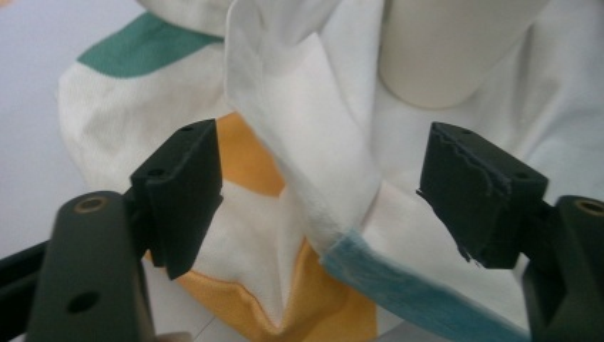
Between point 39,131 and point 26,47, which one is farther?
point 26,47

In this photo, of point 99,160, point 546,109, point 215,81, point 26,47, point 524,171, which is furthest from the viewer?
point 26,47

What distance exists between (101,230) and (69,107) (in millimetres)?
105

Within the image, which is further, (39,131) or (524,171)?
(39,131)

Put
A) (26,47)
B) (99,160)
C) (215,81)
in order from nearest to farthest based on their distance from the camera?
(99,160), (215,81), (26,47)

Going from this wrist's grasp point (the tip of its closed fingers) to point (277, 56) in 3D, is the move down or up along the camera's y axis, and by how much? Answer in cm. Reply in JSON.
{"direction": "up", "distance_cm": 5.4}

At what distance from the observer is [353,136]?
0.463 ft

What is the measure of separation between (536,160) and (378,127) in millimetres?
81

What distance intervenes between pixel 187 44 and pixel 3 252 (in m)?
0.154

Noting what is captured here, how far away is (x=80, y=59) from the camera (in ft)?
0.493

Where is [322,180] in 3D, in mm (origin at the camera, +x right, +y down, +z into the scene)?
(9, 4, 130)

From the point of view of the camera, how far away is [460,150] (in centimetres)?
8.9

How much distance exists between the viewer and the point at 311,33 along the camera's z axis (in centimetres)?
17.7

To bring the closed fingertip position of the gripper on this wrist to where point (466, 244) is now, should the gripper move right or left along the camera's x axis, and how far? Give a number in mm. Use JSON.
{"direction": "right", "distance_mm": 42}

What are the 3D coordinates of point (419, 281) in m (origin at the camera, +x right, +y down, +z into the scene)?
(0.037, 0.034, 0.096)

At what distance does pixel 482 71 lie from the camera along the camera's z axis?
174 mm

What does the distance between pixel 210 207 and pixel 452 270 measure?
107mm

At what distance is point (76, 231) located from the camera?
6.4 centimetres

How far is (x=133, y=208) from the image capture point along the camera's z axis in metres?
0.076

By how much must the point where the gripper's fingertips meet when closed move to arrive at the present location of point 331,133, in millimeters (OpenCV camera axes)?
(9, -13, 33)

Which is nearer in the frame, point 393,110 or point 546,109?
point 546,109

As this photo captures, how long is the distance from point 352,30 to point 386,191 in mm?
89

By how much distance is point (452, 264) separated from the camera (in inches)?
5.33

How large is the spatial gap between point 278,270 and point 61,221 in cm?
8.1

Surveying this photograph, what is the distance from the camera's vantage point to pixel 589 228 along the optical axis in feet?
0.207

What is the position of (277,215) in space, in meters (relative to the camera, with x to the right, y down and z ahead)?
(-0.013, 0.023, 0.160)

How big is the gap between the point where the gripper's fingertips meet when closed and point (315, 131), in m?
0.037
